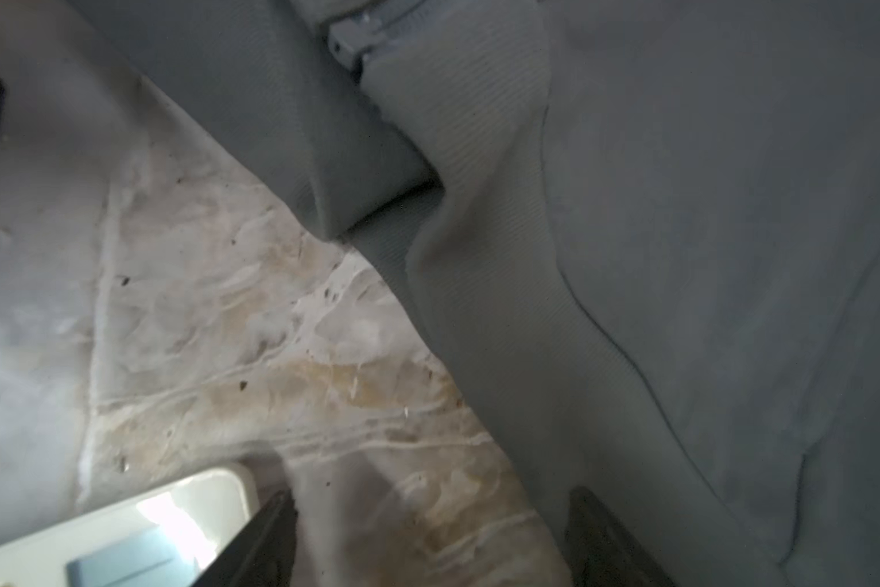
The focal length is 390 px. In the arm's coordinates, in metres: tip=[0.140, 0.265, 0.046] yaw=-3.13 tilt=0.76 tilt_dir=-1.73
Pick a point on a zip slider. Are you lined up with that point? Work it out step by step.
Zip slider: at (355, 35)
Going straight down, the gripper lands at: (414, 484)
Error right in the image ≈ -0.021 m
Error up in the image ≈ 0.088 m
Image right, in the arm's axes = (cos(yaw), sin(yaw)) = (cos(-3.13), sin(-3.13)) = (-1.000, -0.012)
Image up, in the arm's axes = (-sin(yaw), cos(yaw)) = (0.012, -1.000)
Move = error right × image right + error up × image up = -0.021 × (-1.000, -0.012) + 0.088 × (0.012, -1.000) = (0.022, -0.088) m
Target = tip + move = (0.140, 0.265) + (0.022, -0.088) = (0.162, 0.177) m
Distance to move = √(0.022² + (-0.088)²) = 0.091 m
Lined up (within 0.02 m)? 0.091 ≥ 0.02, so no
